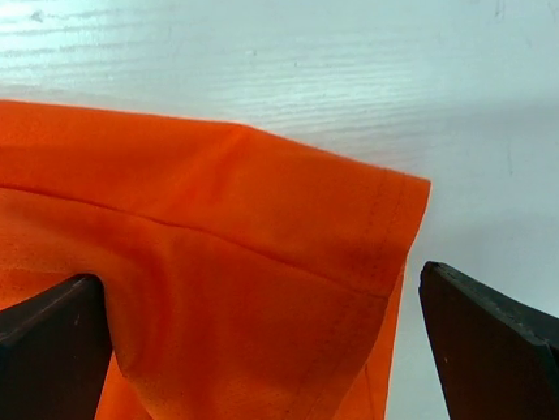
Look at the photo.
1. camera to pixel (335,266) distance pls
168 millimeters
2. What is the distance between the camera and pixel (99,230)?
152 millimeters
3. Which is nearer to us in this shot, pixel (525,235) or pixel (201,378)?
pixel (201,378)
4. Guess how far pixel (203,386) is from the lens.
160 millimeters
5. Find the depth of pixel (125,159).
154 millimeters
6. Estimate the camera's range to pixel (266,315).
165 millimeters
